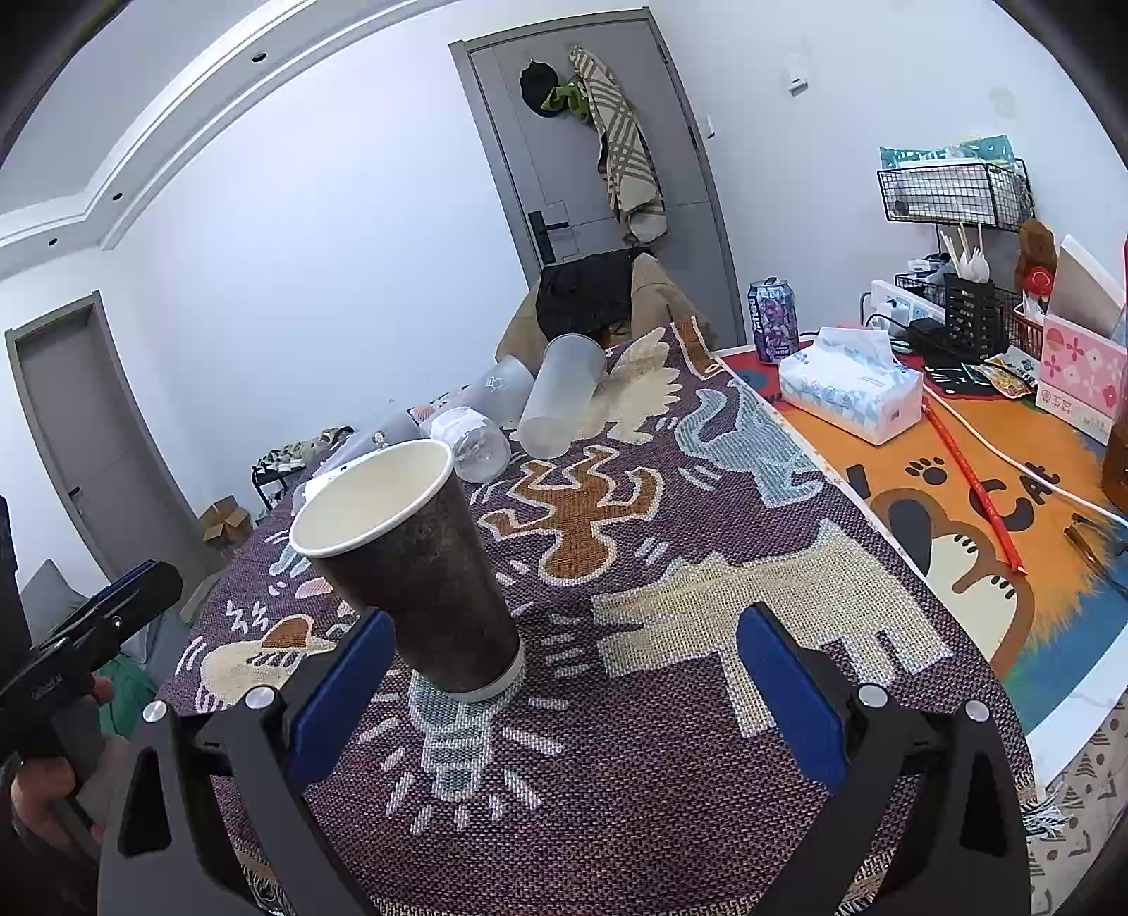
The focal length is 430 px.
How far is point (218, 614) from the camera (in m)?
0.358
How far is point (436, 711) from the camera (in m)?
0.229
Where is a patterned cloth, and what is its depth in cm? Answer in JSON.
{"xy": [624, 157], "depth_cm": 130.1}
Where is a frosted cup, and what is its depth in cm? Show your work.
Position in the image: (573, 367)
Endpoints: (534, 385), (585, 409)
Size in the image = sqrt((585 - 534)^2 + (409 - 385)^2) = 56 px
Actual size: about 6.7 cm
Distance from the camera = focal length * actual size / size in the image = 430 * 6.7 / 56 = 51.4 cm
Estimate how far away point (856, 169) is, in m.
0.632
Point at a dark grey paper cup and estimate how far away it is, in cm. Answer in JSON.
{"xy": [389, 533], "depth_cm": 15.4}
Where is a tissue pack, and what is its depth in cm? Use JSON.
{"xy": [847, 380], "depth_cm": 33.3}
